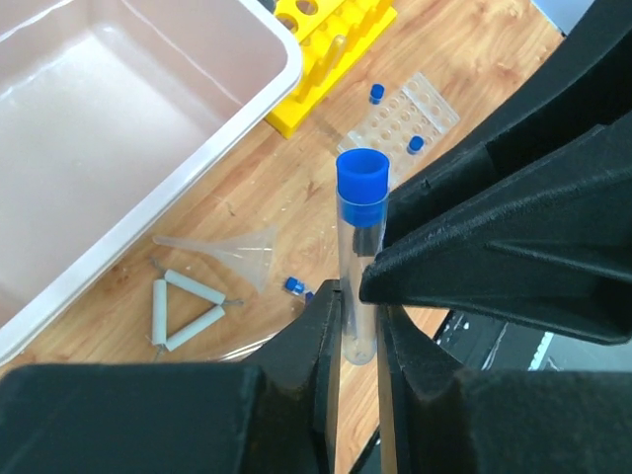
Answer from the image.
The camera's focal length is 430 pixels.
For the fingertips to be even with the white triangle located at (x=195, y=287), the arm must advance 12.5 centimeters.
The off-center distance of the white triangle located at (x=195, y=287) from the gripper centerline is 14.9 centimeters to the left.
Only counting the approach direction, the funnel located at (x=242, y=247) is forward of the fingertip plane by 17.3 centimeters.
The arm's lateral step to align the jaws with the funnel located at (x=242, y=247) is 11.7 centimeters to the left.
